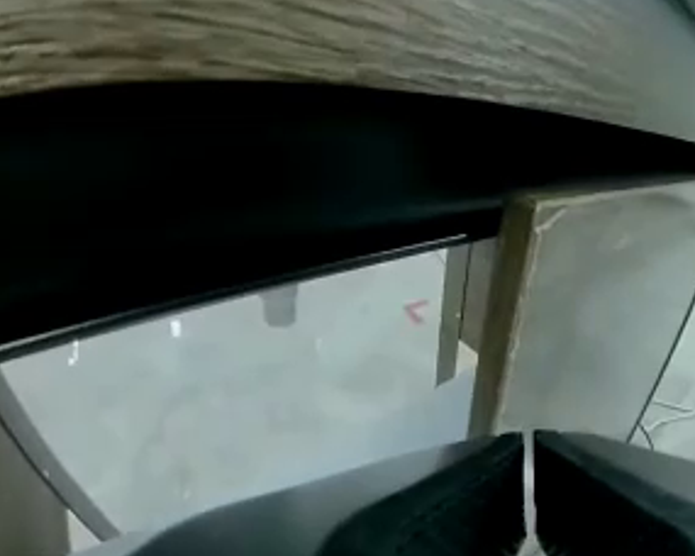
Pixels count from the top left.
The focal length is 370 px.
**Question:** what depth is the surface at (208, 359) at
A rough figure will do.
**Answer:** Approximately 42 in.

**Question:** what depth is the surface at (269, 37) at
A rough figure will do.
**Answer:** Approximately 2 in.

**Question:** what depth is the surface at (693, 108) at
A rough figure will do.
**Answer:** Approximately 4 in.

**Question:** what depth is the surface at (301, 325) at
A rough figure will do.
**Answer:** Approximately 47 in.

